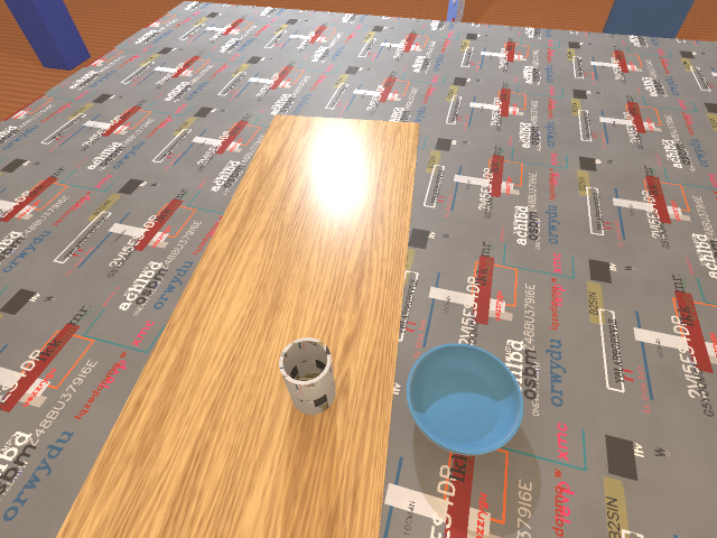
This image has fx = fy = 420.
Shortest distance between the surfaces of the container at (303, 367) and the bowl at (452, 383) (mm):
52
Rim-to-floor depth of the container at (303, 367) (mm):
48
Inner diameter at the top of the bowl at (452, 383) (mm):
77
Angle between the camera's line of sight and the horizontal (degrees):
50
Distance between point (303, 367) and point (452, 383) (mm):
114
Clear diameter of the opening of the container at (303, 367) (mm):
30
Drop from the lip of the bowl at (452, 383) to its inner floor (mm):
17
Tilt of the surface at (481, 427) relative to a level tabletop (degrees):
0
